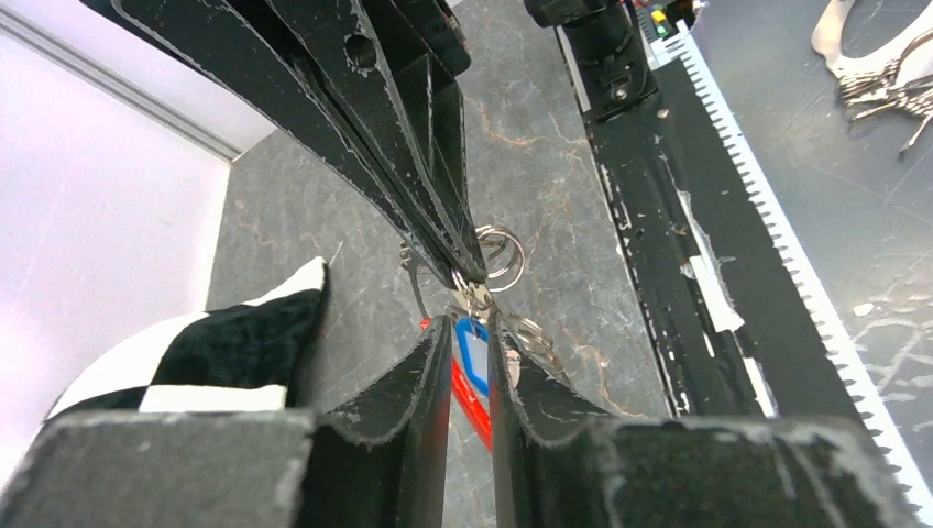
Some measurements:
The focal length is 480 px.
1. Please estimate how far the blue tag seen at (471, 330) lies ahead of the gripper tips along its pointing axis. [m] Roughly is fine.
About 0.01 metres
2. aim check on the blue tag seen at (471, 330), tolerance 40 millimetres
Yes
